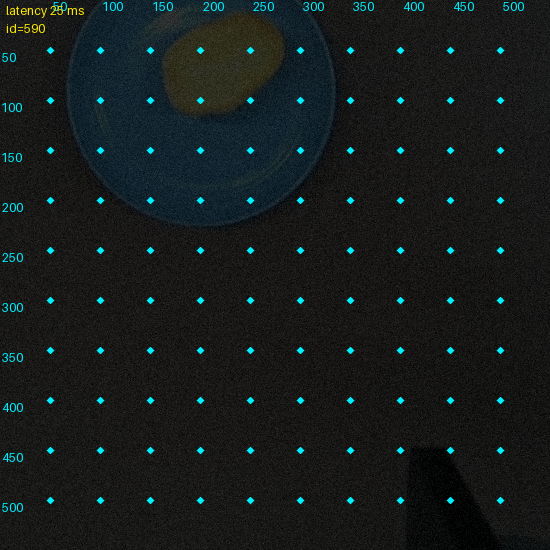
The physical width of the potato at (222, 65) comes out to six centimetres.
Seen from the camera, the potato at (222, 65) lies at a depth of fifty-two centimetres.
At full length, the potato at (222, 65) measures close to nine centimetres.
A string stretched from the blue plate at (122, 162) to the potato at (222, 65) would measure twelve centimetres.
